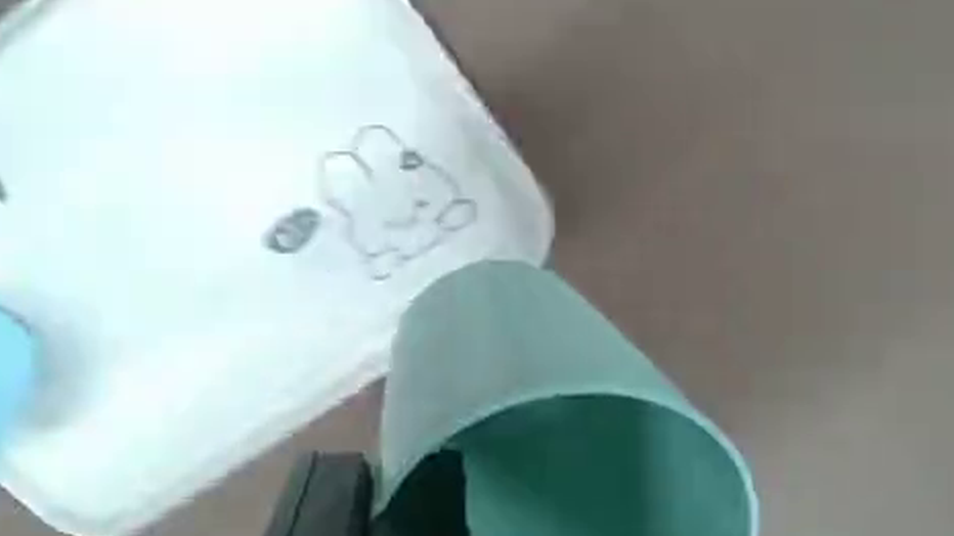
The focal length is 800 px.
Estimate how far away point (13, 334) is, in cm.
36.5
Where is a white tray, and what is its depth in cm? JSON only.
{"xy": [207, 160], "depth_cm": 34.8}
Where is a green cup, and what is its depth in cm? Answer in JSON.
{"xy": [602, 481], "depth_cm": 19.6}
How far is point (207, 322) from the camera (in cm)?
37.9
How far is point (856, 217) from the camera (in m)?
0.371
